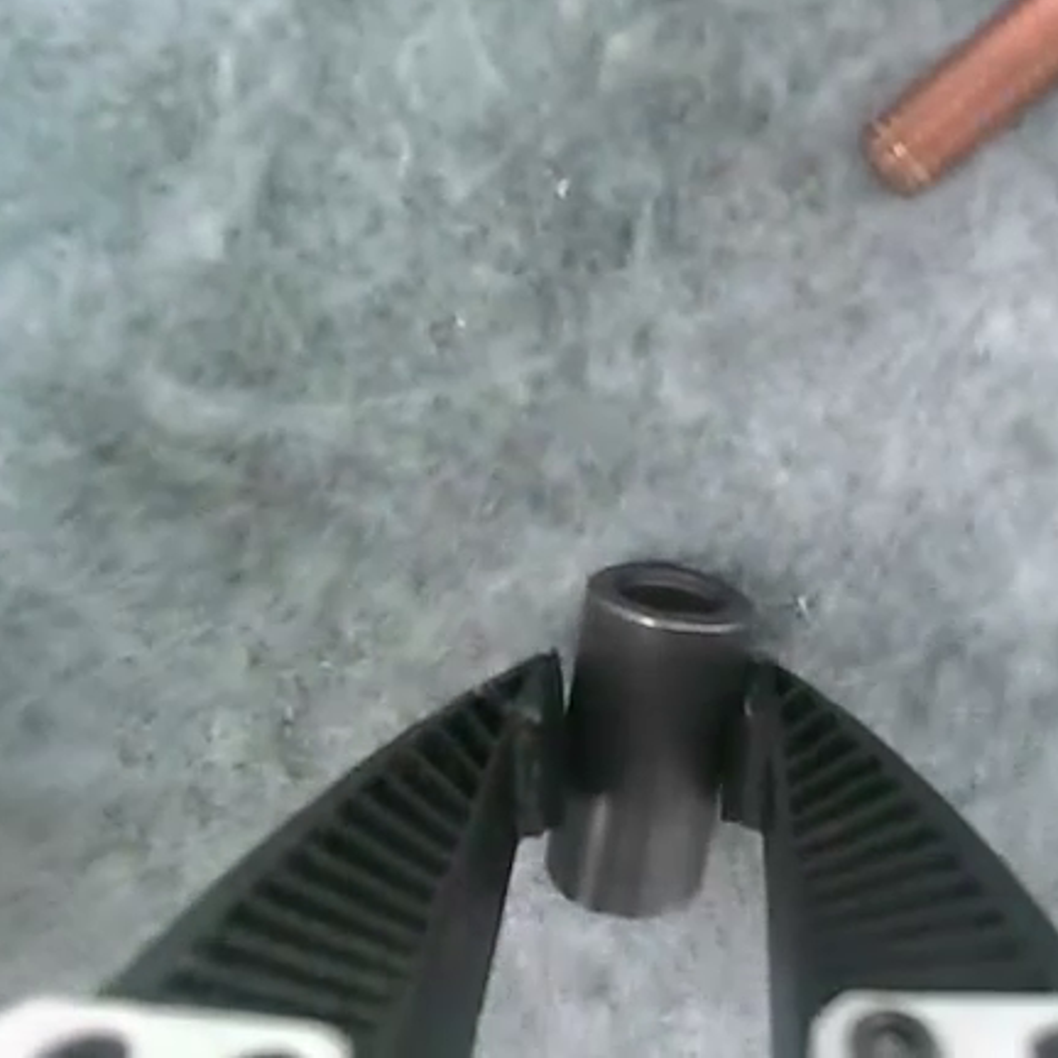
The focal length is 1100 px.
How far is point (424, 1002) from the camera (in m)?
0.081
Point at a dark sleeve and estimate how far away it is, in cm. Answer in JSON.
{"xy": [652, 679], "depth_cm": 11.0}
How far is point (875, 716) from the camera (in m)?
0.128
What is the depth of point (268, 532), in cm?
12.7
